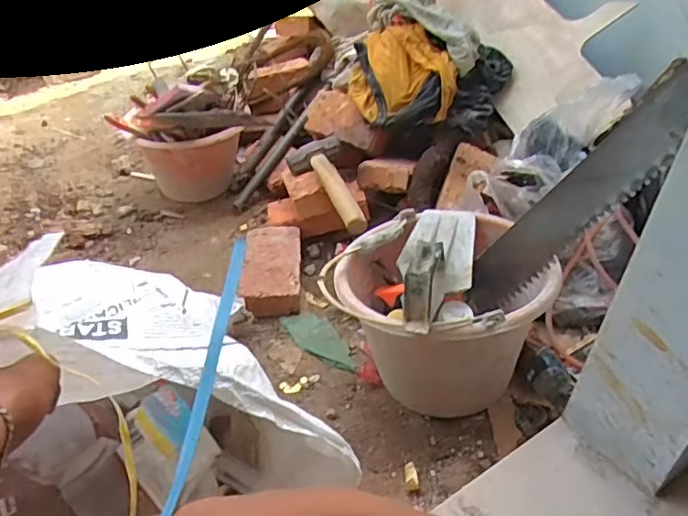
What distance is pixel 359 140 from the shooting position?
1.15 meters

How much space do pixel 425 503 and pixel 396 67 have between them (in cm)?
77.2

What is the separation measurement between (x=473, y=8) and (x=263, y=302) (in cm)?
79.4

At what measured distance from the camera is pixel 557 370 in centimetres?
77.0

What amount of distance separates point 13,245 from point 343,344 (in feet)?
2.09

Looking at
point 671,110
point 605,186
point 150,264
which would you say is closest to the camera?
point 671,110

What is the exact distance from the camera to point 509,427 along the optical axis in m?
0.74

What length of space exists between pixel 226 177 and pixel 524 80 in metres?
0.64

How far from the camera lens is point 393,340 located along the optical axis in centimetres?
69.2

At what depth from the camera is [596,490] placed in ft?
1.94

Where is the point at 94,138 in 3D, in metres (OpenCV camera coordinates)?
(-0.617, -0.296, 1.415)

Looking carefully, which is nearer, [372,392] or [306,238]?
[372,392]

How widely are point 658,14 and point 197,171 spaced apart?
95.6cm

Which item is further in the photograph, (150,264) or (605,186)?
(150,264)

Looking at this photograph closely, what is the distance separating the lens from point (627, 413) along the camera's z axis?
58.5 centimetres

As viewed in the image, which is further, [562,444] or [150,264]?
[150,264]

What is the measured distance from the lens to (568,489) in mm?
588

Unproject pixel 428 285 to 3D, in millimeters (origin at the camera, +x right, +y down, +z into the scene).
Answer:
(90, 30, 608)

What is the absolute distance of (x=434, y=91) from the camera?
3.454 ft

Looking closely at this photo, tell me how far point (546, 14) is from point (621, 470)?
0.90 meters

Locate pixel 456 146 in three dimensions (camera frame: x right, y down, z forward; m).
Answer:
(0.216, -0.214, 1.101)

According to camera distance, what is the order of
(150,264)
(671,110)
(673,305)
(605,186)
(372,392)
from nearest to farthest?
(673,305), (671,110), (605,186), (372,392), (150,264)

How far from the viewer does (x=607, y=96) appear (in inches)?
37.56
